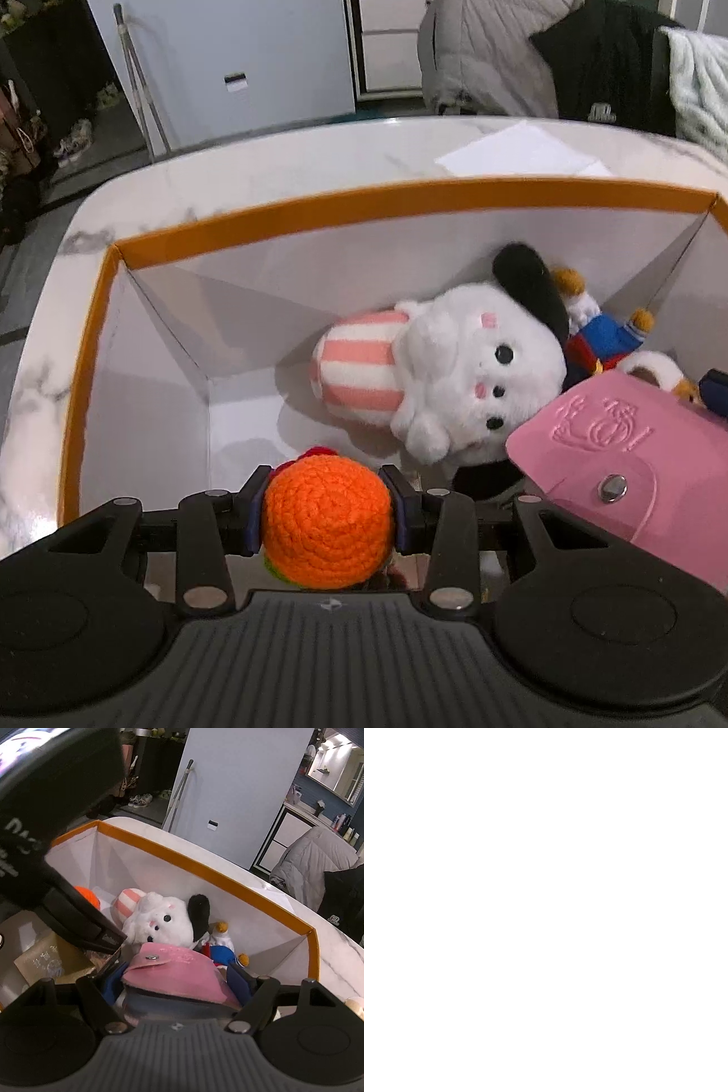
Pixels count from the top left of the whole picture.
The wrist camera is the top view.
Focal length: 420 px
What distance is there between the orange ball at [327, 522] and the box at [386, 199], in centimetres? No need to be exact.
roughly 11 cm
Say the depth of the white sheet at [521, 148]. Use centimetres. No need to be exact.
roughly 35 cm
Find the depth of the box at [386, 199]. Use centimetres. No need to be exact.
roughly 15 cm
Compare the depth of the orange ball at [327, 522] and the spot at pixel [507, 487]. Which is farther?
the spot at pixel [507, 487]
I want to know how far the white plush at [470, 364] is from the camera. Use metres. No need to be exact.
roughly 0.16 m
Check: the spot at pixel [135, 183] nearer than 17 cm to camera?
nope
